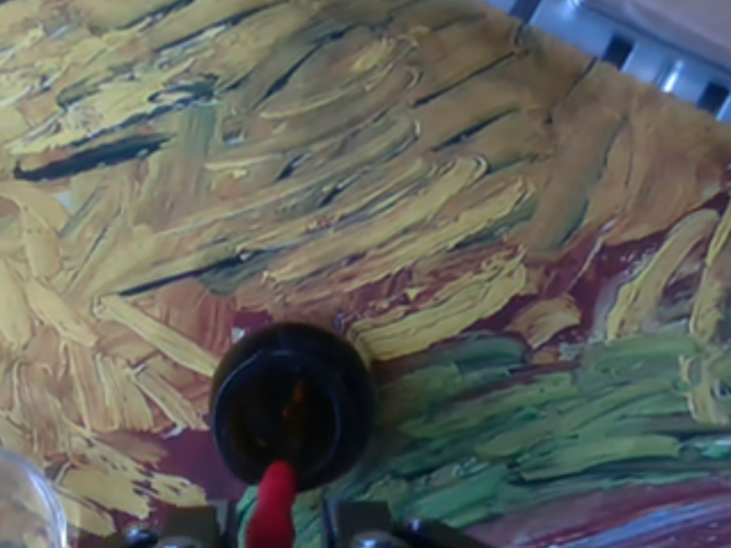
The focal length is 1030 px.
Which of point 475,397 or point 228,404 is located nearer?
point 228,404

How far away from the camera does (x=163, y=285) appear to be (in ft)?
1.34

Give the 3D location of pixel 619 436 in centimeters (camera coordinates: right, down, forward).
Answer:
(9.6, 6.2, 40.6)

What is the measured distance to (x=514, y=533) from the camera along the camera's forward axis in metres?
0.41

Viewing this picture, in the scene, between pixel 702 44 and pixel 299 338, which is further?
pixel 702 44

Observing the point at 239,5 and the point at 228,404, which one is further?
the point at 239,5

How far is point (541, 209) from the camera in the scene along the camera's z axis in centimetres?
40.6

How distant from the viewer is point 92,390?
0.41 m

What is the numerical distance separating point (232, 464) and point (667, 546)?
0.610 feet

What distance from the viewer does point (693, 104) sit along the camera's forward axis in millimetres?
406

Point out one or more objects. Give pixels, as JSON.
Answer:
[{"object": "dropper", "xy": [269, 503]}]

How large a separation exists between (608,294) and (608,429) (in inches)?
2.03

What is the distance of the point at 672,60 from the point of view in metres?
0.41

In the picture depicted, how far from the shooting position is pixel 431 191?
406 mm

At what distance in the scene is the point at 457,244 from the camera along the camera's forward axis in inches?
15.99

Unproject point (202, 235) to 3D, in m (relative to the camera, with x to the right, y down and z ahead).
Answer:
(-0.065, -0.015, 0.407)

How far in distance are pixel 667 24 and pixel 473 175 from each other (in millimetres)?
89

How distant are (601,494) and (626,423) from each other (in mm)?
29
